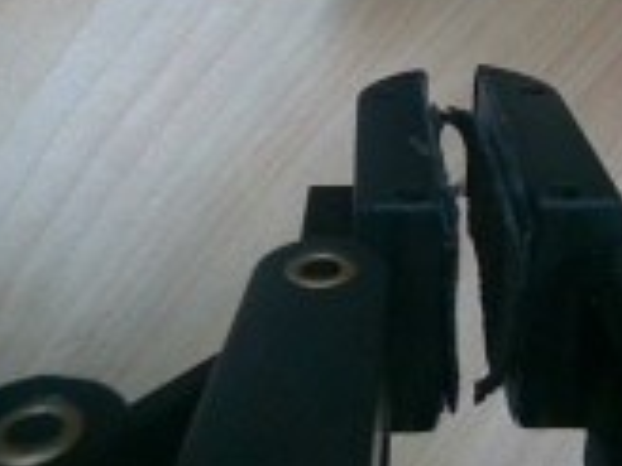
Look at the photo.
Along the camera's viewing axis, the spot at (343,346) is 6.9 cm out.
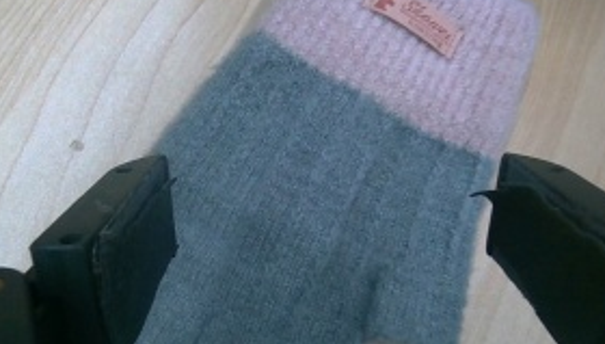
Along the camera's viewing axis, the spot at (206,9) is 17.6 cm out.
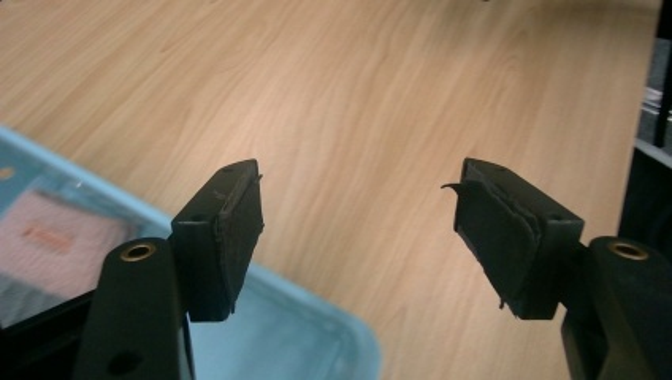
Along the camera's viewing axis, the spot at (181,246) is 7.3 cm out.
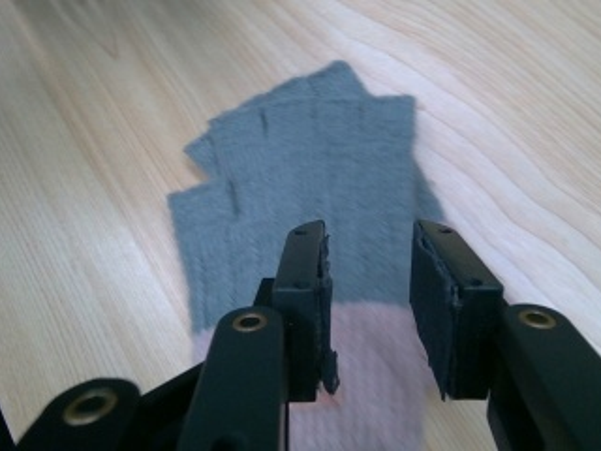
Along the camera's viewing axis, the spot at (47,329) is 19.1 cm out.
